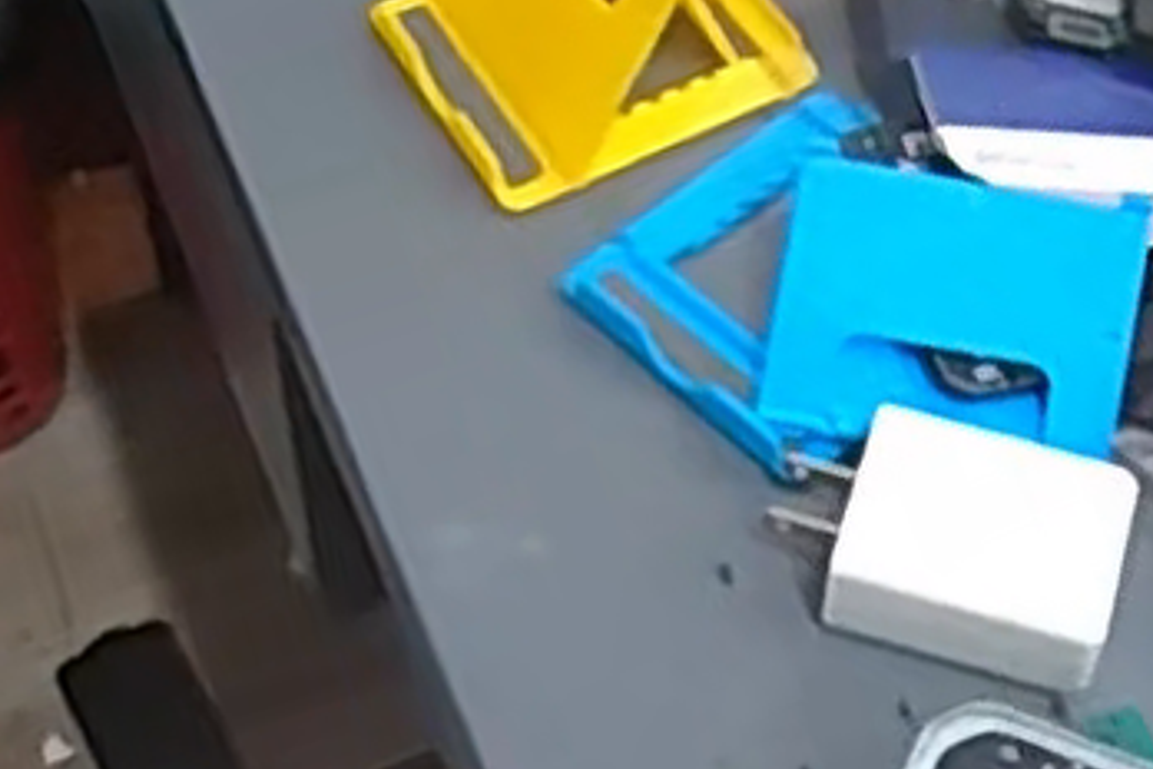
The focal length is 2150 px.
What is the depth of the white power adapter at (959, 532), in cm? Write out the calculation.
Edge pixels: (838, 518), (1121, 592)
Actual size: about 5.5 cm
Size in the image = sqrt((1121 - 838)^2 + (592 - 518)^2) = 293 px
Distance = focal length * actual size / size in the image = 2150 * 5.5 / 293 = 40.4 cm
